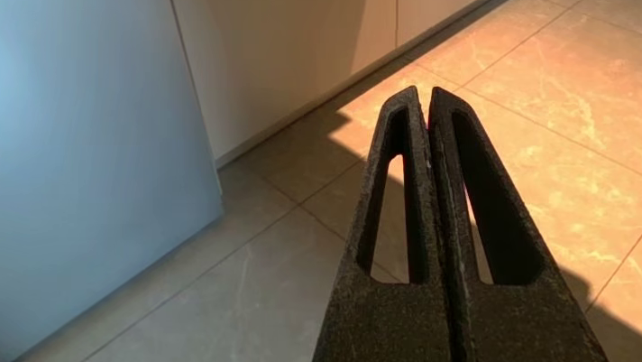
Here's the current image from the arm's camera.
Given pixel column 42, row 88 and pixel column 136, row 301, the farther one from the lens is pixel column 136, row 301.
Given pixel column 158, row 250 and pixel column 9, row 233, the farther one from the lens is pixel column 158, row 250.
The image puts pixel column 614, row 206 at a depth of 1.221m.
